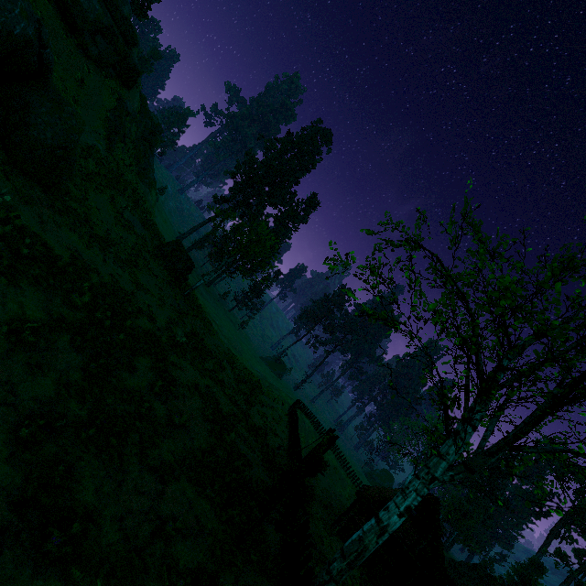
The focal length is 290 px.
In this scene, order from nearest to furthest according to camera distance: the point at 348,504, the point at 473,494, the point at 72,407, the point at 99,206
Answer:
the point at 72,407 → the point at 99,206 → the point at 348,504 → the point at 473,494

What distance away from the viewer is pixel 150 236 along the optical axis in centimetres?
2523

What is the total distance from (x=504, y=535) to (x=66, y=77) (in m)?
119

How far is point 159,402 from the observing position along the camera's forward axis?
1116 centimetres

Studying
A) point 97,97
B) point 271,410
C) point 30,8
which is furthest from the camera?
point 271,410

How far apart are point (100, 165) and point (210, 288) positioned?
47.8 meters

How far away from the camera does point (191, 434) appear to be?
11.5 m

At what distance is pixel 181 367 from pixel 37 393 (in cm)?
797

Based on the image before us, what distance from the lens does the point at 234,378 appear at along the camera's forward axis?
78.0ft

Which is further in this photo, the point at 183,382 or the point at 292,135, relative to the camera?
the point at 292,135

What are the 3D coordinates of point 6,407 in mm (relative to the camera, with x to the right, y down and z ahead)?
(-6550, 2630, 6707)

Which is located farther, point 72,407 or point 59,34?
point 59,34

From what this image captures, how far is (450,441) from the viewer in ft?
31.7

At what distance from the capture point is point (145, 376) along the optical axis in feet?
37.8

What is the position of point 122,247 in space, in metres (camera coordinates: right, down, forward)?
(-11.16, -2.96, 19.14)

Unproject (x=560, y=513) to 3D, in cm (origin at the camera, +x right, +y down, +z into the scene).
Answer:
(683, 562, 747)

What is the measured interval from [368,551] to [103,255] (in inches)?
702

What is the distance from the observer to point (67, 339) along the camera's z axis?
9086 millimetres

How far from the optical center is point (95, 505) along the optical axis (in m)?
6.76

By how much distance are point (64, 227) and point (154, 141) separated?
25465mm

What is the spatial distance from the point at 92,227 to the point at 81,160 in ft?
16.4

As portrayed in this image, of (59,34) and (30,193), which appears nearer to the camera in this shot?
(30,193)

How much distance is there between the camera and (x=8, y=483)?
18.7 ft
